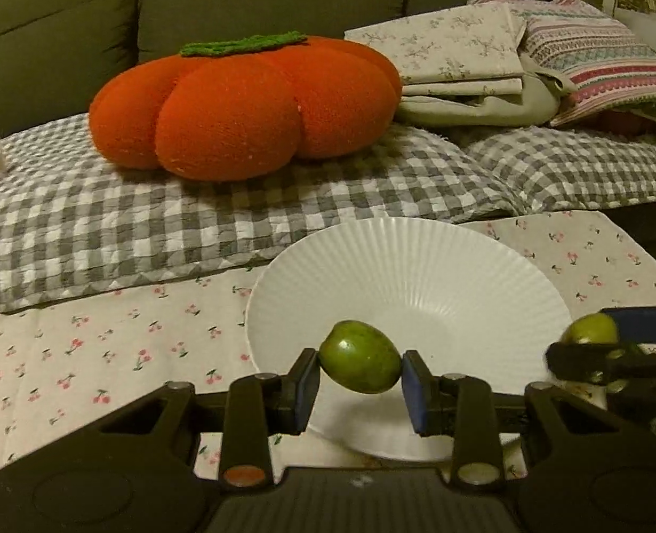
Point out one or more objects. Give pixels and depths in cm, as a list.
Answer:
- orange pumpkin cushion (244, 104): 29.6 cm
- cherry-print cloth (73, 344): 26.5 cm
- checked blanket (153, 205): 32.7 cm
- green fruit (360, 357): 13.7 cm
- white ribbed plate (420, 269): 30.1 cm

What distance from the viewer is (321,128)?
1.076ft

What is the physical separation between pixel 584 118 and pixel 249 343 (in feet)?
1.982

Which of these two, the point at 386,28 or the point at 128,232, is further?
the point at 386,28

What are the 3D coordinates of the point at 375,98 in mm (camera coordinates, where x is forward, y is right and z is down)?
(344, 42, -155)

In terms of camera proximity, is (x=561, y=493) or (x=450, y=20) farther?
(x=450, y=20)

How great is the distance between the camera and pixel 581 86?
462 millimetres

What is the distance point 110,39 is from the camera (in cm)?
62.3

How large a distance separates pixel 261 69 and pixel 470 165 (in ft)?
0.819

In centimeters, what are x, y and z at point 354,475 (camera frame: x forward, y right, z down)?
(6.1, 0.4, 3.5)

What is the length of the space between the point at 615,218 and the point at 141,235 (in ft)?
1.876

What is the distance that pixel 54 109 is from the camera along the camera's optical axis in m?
0.625

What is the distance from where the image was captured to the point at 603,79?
1.464ft

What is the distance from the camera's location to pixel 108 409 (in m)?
0.221

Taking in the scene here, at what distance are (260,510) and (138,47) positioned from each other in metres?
0.886

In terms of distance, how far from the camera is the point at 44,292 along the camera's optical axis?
28.9 centimetres

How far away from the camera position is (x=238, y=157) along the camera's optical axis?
307 millimetres
